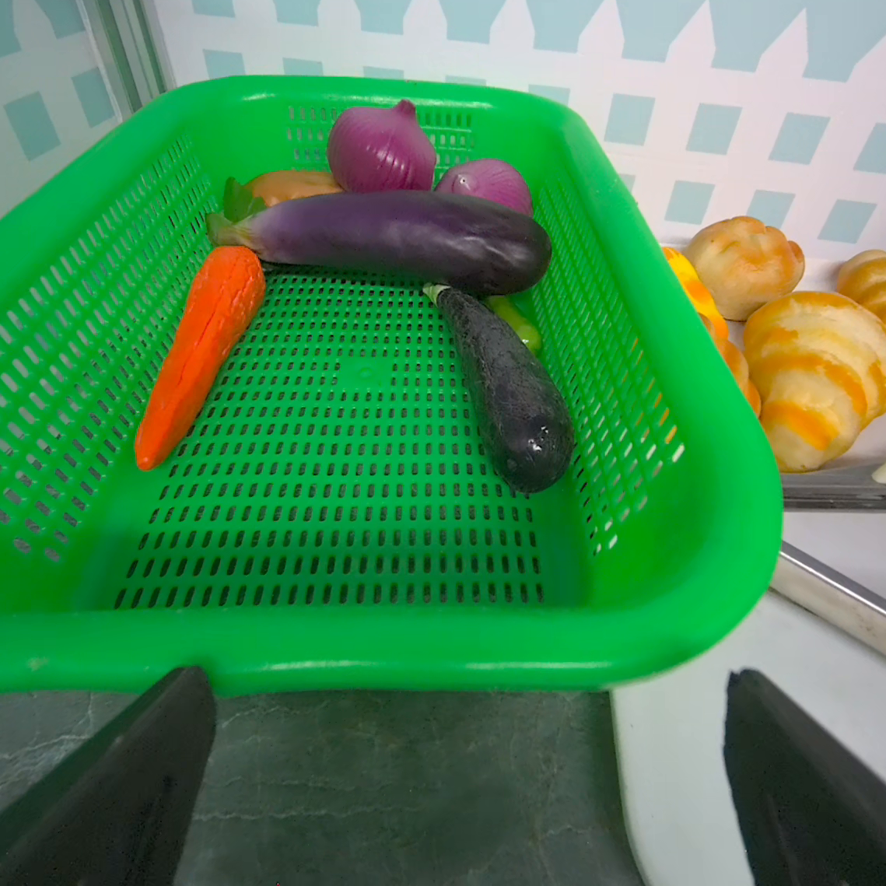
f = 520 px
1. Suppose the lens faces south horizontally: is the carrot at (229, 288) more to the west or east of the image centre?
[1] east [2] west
1
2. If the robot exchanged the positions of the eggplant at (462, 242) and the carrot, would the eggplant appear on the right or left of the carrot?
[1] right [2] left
2
